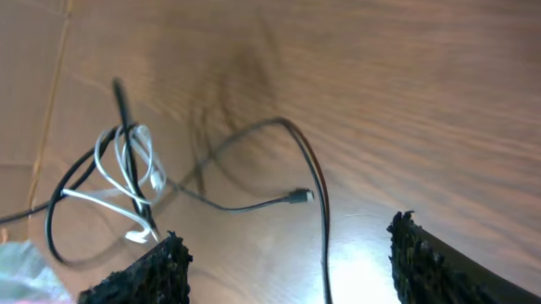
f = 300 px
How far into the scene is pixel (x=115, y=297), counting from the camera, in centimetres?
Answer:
~6.4 cm.
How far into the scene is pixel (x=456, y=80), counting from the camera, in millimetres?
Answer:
~259 mm.
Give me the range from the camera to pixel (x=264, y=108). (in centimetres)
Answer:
~38.0 cm.
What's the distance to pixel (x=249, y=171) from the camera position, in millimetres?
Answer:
~389 mm.
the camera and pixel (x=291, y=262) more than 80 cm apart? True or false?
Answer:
False.
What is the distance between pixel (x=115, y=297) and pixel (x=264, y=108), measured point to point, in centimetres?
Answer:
~32.8 cm.
